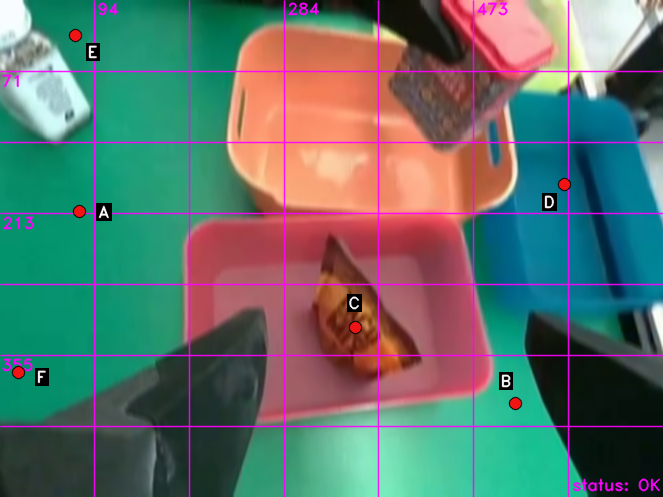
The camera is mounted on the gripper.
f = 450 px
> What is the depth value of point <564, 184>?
16.6 inches from the camera.
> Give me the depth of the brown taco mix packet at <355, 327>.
Depth: 10.8 inches.
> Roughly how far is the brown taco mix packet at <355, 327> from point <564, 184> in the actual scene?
My estimate is 11.0 inches.
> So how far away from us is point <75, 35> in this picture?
I'd say 16.7 inches.
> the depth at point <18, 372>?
That's 12.2 inches.
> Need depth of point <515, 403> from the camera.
It's roughly 13.3 inches from the lens.
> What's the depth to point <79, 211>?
Around 14.1 inches.
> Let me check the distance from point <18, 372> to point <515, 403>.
Around 13.9 inches, point to point.
